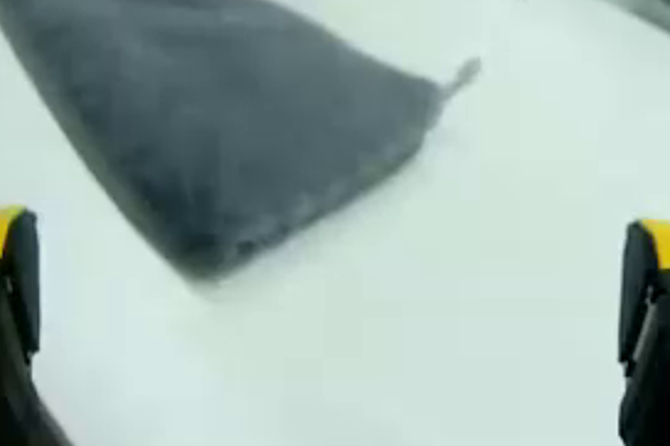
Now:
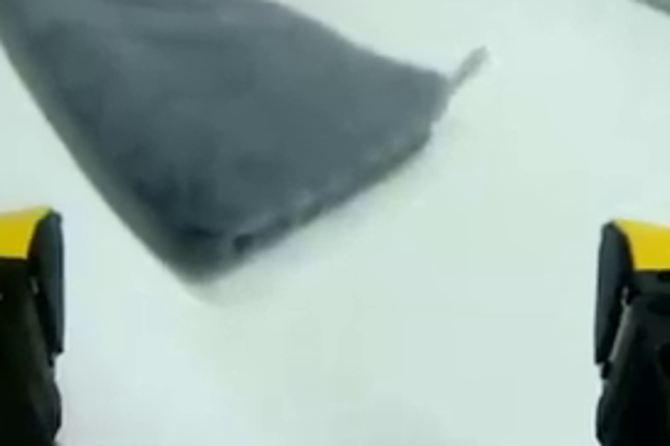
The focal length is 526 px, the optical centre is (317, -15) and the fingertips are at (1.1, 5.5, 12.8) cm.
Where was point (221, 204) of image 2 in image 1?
[223, 209]
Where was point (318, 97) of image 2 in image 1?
[321, 104]
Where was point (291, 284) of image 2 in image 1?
[289, 291]
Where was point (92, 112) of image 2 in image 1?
[98, 109]
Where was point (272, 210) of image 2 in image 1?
[272, 217]
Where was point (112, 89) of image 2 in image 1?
[117, 87]
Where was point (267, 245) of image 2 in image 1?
[266, 250]
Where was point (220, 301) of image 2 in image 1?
[220, 306]
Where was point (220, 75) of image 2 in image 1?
[222, 74]
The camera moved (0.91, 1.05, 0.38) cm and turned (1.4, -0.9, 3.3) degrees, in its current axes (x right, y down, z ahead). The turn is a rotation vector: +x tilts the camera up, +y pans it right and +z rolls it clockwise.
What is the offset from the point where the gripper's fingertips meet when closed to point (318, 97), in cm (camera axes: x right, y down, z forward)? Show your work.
Match in image 1: (321, 104)
Lens distortion: small
With the camera's turn undone = (321, 104) rotated by (-1.4, 0.9, -3.3) degrees = (337, 117)
Disparity in y = 117 − 97 = 20 px
Pixels from centre = 117 − (-15) = 132 px
Depth = (focal length × move down − pixels from centre × move ahead) ÷ disparity = (526 × 1.05 − 132 × 0.38) ÷ 20 = (552.3 − 50.16) ÷ 20 = 502.14 ÷ 20 = 25.1 cm
Right of the camera = (x − centre x) × depth ÷ focal length = (318 − 317) × 25.1 ÷ 526 = 0.0 cm
Down from the camera = (y − centre y) × depth ÷ focal length = (97 − (-15)) × 25.1 ÷ 526 = 5.3 cm
Offset = (right, down, depth) − fingertips = (0.0, 5.3, 25.1) − (1.1, 5.5, 12.8) = (-1.1, -0.2, 12.3) cm
If I closed now, would that point be between the fingertips? no
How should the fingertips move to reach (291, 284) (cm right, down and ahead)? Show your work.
Match in image 1: (289, 291)
Lens distortion: large, but it has little effect on this depth
With the camera's turn undone = (289, 291) rotated by (-1.4, 0.9, -3.3) degrees = (315, 309)
Disparity in y = 309 − 284 = 25 px
Pixels from centre = 309 − (-15) = 324 px
Depth = (focal length × move down − pixels from centre × move ahead) ÷ disparity = (526 × 1.05 − 324 × 0.38) ÷ 25 = (552.3 − 123.12) ÷ 25 = 429.18 ÷ 25 = 17.2 cm
Right of the camera ≈ -0.9 cm
Down from the camera ≈ 11.1 cm
Offset = (right, down, depth) − fingertips = (-0.9, 11.1, 17.2) − (1.1, 5.5, 12.8) = (-2.0, 5.6, 4.4) cm
If I closed now, would that point be between the fingertips? no
